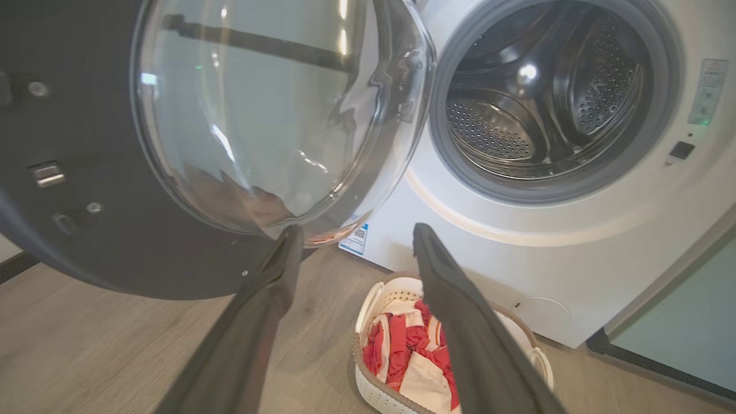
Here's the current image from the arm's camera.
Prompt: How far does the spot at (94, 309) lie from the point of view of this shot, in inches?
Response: 23.4 inches

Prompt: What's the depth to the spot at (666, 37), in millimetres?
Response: 325 millimetres

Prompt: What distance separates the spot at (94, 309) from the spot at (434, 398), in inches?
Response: 28.5 inches

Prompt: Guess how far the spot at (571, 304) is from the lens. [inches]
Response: 22.0 inches

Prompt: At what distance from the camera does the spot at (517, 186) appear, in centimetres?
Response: 51.2 centimetres

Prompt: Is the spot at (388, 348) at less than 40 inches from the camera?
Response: Yes

